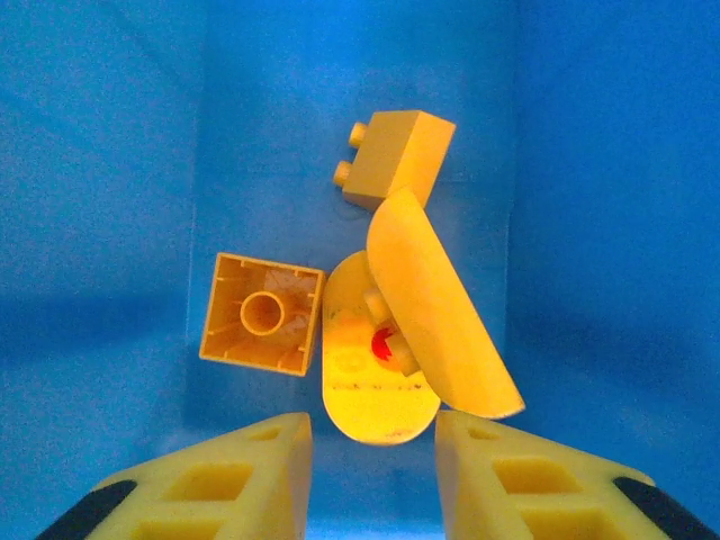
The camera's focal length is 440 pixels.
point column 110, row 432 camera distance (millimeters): 124
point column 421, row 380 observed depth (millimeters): 140
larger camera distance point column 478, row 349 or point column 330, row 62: point column 330, row 62
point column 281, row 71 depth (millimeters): 176
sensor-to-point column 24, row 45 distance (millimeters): 90
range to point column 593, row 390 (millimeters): 109
